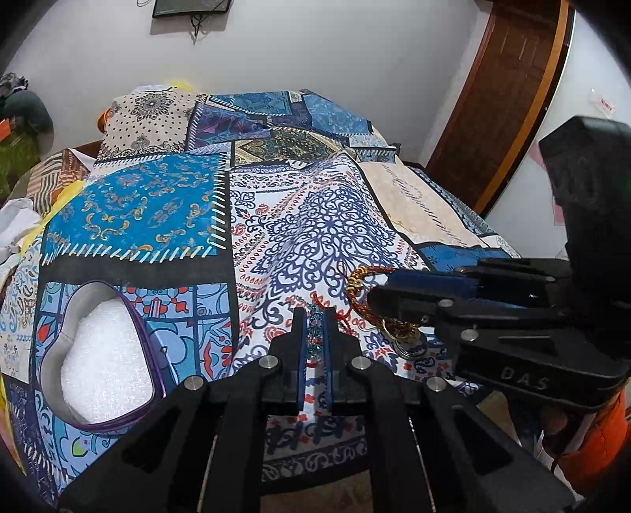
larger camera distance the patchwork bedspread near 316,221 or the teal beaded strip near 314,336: patchwork bedspread
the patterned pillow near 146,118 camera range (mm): 364
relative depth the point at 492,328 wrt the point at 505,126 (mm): -1068
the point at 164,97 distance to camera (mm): 391
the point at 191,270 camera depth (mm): 178
